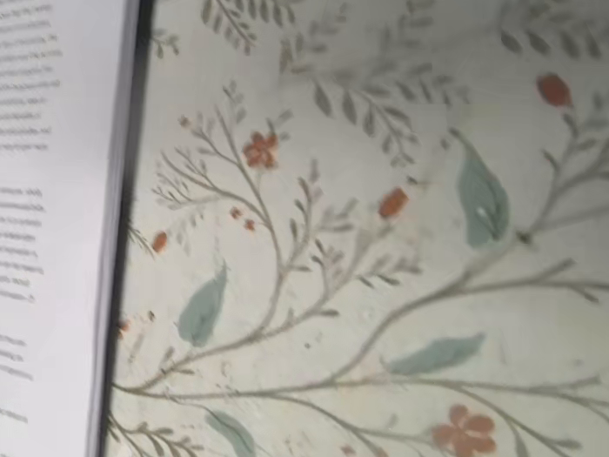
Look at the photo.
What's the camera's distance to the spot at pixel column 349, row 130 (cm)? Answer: About 21.2 centimetres.
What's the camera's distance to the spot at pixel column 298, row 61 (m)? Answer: About 0.218 metres.
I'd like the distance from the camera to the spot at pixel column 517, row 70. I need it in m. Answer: About 0.201 metres.
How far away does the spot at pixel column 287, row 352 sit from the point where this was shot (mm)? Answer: About 213 millimetres.
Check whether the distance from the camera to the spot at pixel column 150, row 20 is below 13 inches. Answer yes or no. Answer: Yes.
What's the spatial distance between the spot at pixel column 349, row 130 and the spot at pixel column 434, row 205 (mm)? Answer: About 35 millimetres.
